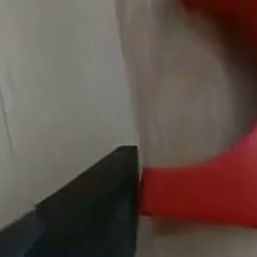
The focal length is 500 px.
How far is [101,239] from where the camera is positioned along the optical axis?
8.1cm

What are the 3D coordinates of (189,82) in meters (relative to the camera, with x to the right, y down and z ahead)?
(0.015, -0.011, 0.123)

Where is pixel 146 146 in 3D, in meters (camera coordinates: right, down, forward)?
(0.005, 0.004, 0.122)

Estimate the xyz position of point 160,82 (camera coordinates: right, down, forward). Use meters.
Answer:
(0.008, -0.011, 0.124)

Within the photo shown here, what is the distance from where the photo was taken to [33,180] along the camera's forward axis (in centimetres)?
12.7

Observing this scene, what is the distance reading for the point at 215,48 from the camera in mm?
122

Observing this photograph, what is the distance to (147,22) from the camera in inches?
5.00

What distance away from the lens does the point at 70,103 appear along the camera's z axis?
0.13m

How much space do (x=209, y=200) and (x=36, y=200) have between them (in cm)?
5.0

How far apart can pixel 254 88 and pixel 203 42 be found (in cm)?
1.7

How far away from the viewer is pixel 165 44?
0.12 meters

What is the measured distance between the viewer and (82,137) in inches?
4.96

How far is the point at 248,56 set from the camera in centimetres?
12.1

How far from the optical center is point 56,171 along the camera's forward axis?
126mm

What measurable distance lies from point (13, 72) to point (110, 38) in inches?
1.05
